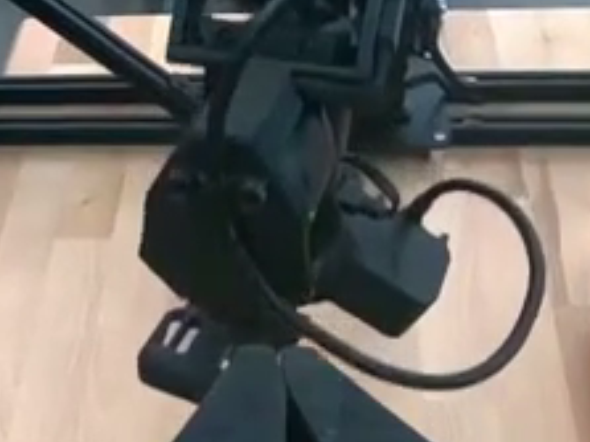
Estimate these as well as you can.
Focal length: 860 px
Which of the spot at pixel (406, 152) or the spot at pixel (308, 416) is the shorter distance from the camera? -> The spot at pixel (308, 416), by the look of it.
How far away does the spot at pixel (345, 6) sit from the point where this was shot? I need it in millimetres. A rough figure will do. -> I'd say 312mm.
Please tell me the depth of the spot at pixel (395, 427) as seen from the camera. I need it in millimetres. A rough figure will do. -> I'd say 82mm.
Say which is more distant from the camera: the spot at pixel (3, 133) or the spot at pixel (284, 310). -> The farther one is the spot at pixel (3, 133).
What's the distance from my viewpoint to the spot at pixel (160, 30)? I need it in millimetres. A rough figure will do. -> I'd estimate 855mm.
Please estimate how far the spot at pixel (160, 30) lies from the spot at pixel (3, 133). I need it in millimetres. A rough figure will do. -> About 205mm apart.
